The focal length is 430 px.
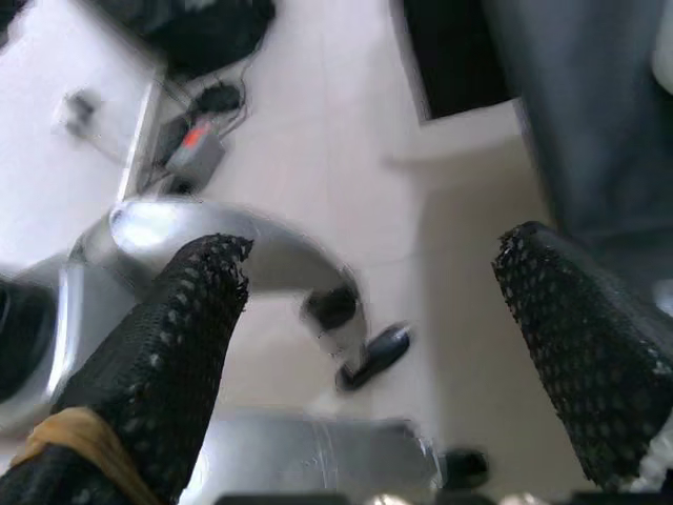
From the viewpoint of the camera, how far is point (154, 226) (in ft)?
1.190

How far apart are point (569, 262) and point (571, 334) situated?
0.53 inches

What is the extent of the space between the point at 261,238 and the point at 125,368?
14.76 inches

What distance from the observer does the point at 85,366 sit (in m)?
0.071

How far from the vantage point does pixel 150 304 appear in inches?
2.95

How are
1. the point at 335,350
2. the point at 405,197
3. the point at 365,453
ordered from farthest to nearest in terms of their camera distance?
the point at 405,197
the point at 335,350
the point at 365,453

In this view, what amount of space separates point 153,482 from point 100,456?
1.2 cm

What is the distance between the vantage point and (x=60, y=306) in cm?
29.7

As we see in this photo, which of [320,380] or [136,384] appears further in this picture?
[320,380]

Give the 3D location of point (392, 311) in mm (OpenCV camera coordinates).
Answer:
(114, 130, 872)

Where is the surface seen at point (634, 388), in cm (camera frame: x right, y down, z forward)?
(4.3, 2.0, 6.1)

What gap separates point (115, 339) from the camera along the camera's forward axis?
0.234ft

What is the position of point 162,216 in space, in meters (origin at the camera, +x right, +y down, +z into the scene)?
(-0.151, -0.028, 0.368)

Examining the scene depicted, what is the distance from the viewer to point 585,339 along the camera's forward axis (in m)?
0.071

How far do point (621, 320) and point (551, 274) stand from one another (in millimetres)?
17

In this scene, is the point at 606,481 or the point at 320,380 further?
the point at 320,380

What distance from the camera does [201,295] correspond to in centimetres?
8.0

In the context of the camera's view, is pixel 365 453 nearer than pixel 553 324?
No

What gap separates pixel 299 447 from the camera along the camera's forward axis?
28.5 centimetres

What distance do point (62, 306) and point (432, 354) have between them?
668 millimetres

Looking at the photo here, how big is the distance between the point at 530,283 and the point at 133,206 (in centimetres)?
35.9

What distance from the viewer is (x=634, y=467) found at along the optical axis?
2.43 inches

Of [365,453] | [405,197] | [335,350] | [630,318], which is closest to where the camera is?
[630,318]
